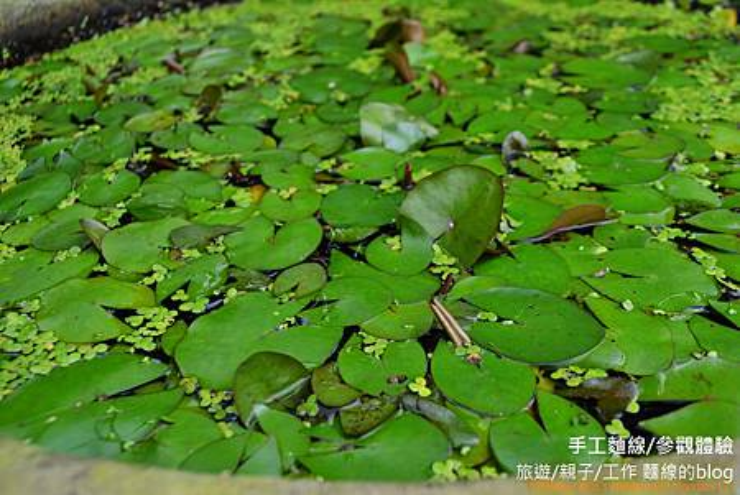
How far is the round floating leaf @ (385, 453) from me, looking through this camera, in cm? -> 72.2cm
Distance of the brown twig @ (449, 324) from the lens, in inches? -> 32.3in
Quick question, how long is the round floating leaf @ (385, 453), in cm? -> 8.5cm
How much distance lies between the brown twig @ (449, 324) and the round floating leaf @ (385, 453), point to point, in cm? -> 13.0cm
